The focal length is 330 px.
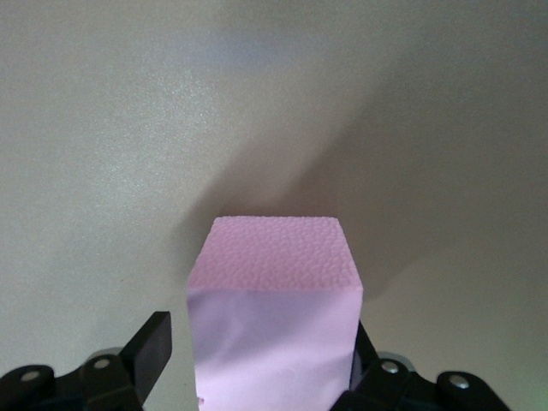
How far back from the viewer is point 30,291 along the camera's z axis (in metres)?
0.183

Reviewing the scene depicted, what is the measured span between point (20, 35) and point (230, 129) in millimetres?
92

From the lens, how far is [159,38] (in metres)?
0.134

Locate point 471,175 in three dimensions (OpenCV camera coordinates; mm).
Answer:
(91, -16, 154)

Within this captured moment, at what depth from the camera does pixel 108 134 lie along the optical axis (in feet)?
0.489

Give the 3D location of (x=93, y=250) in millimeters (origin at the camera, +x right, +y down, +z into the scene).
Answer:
(-95, 22, 172)

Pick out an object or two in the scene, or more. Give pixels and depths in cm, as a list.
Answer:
- pink block (274, 321): 11.1 cm

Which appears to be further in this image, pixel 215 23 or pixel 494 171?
pixel 494 171

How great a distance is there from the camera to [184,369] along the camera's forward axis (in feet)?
0.667

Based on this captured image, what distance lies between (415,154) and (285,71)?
0.069 metres

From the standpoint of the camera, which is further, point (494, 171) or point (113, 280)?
point (113, 280)

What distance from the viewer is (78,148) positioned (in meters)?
0.152

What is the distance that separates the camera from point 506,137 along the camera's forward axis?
14.8 cm

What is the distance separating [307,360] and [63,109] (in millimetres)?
147

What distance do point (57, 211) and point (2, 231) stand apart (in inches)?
1.31

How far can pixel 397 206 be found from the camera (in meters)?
0.161

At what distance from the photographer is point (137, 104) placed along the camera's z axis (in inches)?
5.68

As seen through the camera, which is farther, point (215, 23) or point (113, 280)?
point (113, 280)
